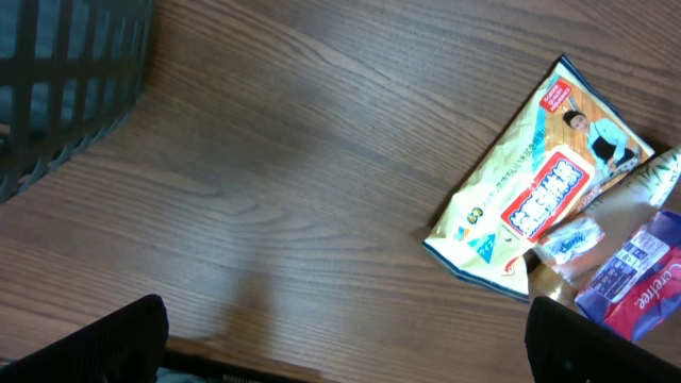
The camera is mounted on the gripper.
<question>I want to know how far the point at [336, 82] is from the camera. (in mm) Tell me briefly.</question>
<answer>About 316 millimeters from the camera.</answer>
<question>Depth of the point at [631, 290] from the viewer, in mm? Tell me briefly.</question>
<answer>Its depth is about 361 millimeters.</answer>
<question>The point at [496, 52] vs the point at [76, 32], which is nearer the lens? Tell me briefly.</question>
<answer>Looks like the point at [76, 32].</answer>
